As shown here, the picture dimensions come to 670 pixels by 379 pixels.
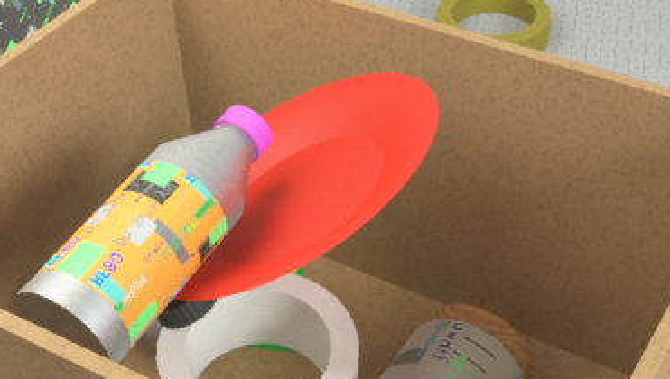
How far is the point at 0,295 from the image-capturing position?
28.43 inches

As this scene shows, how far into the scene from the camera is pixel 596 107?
0.639 metres

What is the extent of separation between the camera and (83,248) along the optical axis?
1.826 feet

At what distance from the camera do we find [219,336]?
66.0cm

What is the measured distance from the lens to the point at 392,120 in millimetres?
643

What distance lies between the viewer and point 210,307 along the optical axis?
24.34 inches

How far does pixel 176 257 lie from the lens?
0.572 meters

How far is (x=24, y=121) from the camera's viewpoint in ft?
2.267
